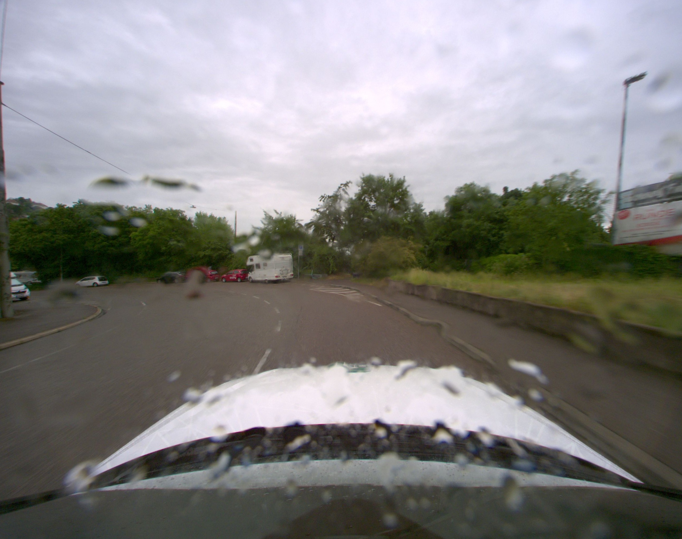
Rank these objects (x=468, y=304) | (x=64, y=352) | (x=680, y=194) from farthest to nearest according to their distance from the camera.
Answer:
(x=680, y=194) > (x=468, y=304) > (x=64, y=352)

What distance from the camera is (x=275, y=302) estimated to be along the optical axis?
41.7 ft

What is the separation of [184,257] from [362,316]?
40.3m

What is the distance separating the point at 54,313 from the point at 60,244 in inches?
1283

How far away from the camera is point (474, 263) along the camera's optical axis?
2452 centimetres

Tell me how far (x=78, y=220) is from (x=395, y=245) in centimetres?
4785

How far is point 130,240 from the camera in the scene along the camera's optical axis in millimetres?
38167

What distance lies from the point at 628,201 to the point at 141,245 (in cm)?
5122

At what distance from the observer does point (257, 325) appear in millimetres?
7614

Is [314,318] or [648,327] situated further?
[314,318]

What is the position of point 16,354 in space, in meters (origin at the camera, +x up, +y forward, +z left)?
(-2.00, 5.99, 7.73)

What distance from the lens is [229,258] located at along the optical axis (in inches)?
1451

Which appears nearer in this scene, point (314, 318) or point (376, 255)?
point (314, 318)

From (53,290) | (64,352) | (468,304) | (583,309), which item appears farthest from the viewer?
(53,290)

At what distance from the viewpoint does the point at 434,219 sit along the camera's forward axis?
2747cm

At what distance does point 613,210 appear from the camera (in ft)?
44.9

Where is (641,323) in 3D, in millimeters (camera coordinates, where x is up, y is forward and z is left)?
(-770, 3601, -4178)

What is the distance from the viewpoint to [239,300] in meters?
14.7

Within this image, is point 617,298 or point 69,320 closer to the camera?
point 617,298

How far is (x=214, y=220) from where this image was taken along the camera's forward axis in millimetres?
68111

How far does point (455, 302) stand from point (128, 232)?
4898cm

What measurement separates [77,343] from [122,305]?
42.1 ft

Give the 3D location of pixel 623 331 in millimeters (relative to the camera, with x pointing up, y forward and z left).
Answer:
(-893, 3659, -3989)
